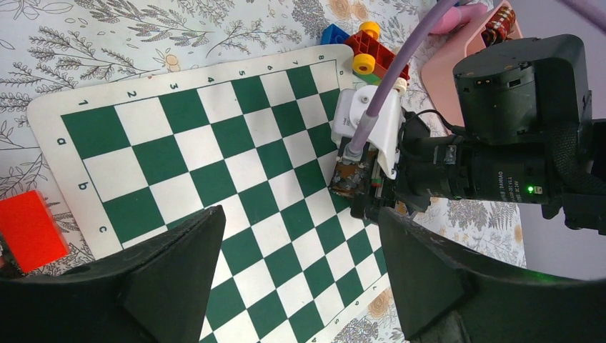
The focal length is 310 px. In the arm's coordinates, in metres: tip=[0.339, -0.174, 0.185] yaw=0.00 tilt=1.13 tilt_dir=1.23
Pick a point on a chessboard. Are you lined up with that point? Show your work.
Chessboard: pixel (169, 144)
Going straight down, the gripper lands at: (196, 216)
Offset right in the picture ≈ -0.028 m
Offset up in the picture ≈ 0.065 m
Picture right, in the arm's axes = (cos(yaw), sin(yaw)) = (cos(0.00), sin(0.00)) = (1.000, 0.000)
Picture up, in the arm's axes = (-sin(yaw), cos(yaw)) = (0.000, 1.000)
Move = offset right × picture right + offset up × picture up = -0.028 × (1.000, 0.000) + 0.065 × (0.000, 1.000) = (-0.028, 0.065) m
Goal = tip + move = (0.339, -0.174) + (-0.028, 0.065) = (0.311, -0.109) m
Length of the move = √((-0.028)² + 0.065²) = 0.071 m
Lined up (within 0.02 m)? 0.071 ≥ 0.02, so no
